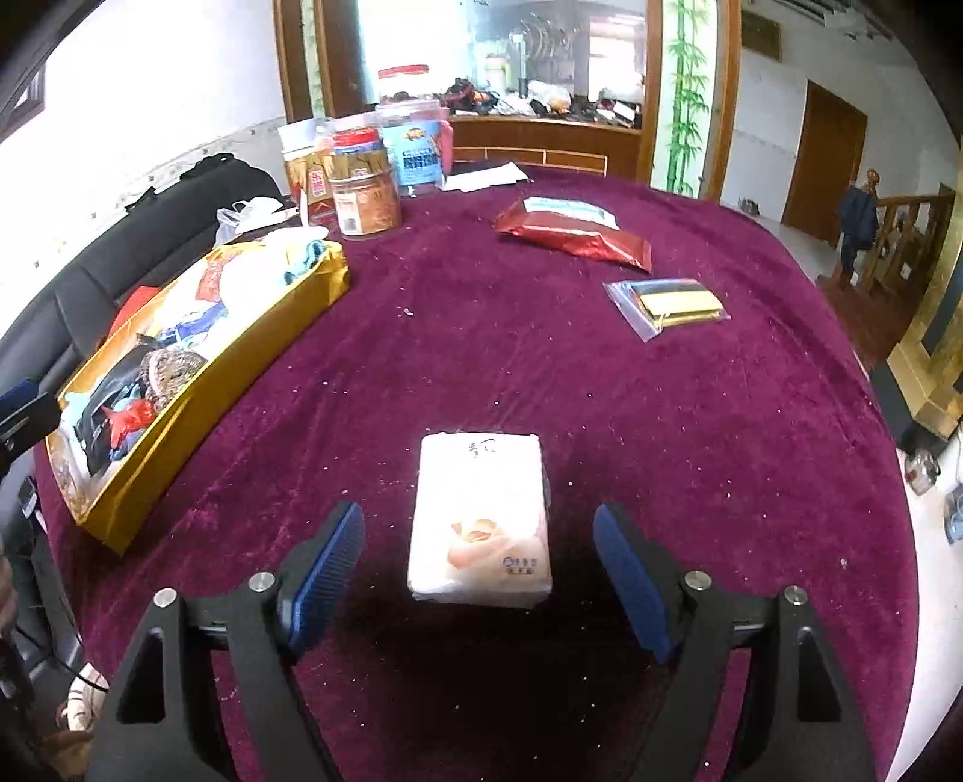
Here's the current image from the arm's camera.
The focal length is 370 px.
Prompt: What does the pink-and-white tissue pack at pixel 481,517 measure across? Tell me briefly.
Response: Best guess: 54 mm.

Prompt: distance camera the maroon tablecloth at pixel 481,336
Answer in a sentence.
Response: It's about 260 mm away.

Prompt: Of the red foil packet at pixel 577,243 and the pink-and-white tissue pack at pixel 481,517, which one is farther from the camera? Tell me briefly.
Response: Farther: the red foil packet

Prompt: depth of the white-and-blue packet at pixel 566,210
Tell me briefly.
Response: Depth: 400 mm.

Prompt: Please compute the straight-line distance between the pink-and-white tissue pack at pixel 481,517 and the red foil packet at pixel 577,243. Tell me briefly.
Response: Around 311 mm.

